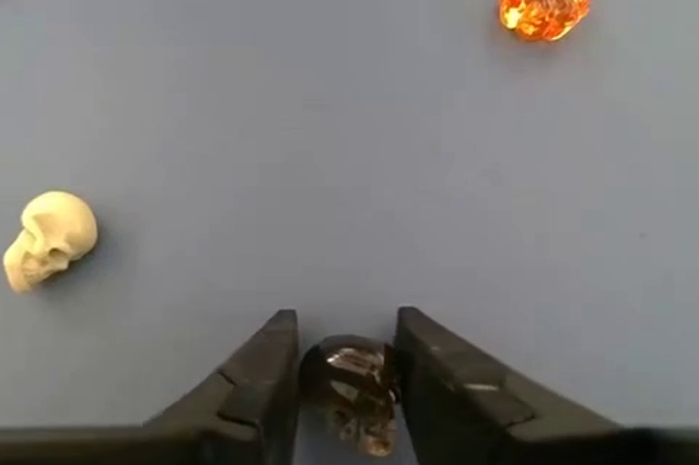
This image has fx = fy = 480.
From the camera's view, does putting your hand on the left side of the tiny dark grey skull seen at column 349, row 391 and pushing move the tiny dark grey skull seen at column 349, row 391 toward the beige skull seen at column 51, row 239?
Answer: no
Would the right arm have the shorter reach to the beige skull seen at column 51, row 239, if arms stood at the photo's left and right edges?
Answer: no
